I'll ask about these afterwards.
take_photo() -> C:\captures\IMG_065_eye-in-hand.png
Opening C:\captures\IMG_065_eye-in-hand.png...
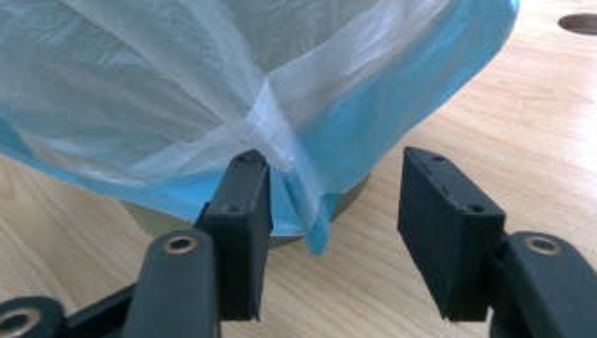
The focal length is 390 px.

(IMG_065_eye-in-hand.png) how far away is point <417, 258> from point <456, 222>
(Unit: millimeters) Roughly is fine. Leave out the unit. 23
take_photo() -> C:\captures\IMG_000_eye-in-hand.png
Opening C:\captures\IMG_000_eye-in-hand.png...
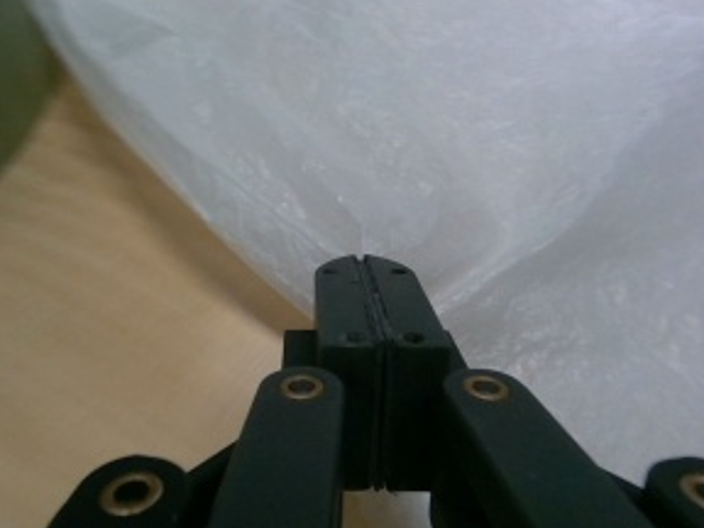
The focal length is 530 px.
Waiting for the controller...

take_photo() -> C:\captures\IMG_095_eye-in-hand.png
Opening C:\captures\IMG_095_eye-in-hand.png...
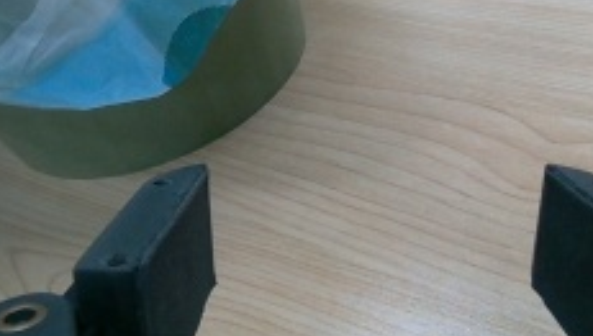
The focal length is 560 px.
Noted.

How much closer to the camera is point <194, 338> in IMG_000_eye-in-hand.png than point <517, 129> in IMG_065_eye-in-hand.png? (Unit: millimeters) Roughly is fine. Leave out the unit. 114
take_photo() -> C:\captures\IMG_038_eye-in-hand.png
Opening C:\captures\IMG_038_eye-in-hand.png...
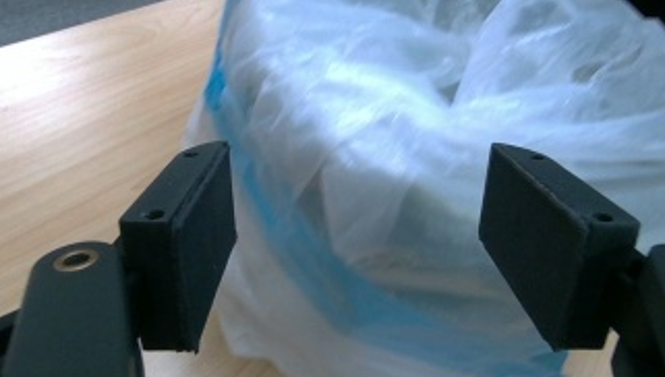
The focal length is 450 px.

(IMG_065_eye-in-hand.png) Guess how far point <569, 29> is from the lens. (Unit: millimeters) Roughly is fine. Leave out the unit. 339
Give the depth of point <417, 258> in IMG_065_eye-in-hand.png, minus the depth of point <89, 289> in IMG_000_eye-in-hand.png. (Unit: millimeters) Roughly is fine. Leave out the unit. -48
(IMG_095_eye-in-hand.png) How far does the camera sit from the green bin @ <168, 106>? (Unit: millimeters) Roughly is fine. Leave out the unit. 223
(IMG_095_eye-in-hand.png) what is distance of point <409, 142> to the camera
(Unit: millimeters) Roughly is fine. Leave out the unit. 213
